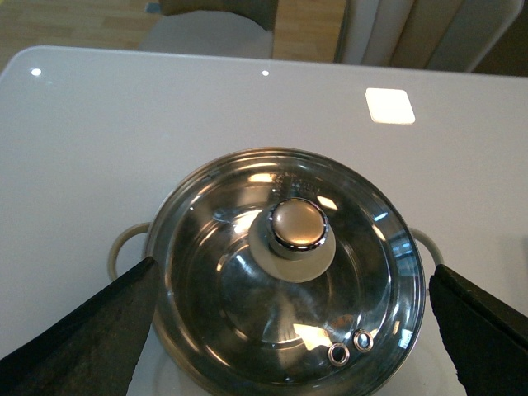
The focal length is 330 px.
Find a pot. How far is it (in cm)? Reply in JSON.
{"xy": [298, 272], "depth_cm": 24.9}
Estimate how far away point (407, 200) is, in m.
0.504
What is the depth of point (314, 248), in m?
0.236
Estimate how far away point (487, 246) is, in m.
0.467
